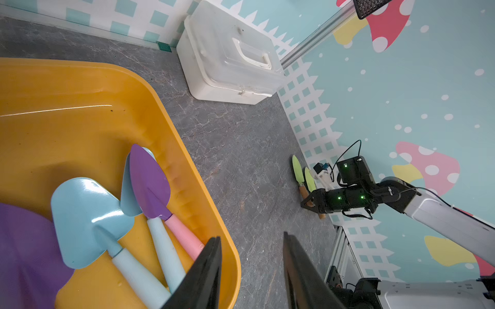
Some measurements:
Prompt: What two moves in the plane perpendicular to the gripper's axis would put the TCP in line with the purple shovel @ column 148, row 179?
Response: 15.3 cm left, then 6.7 cm down.

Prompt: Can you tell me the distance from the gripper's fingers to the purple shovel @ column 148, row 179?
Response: 22.5 cm.

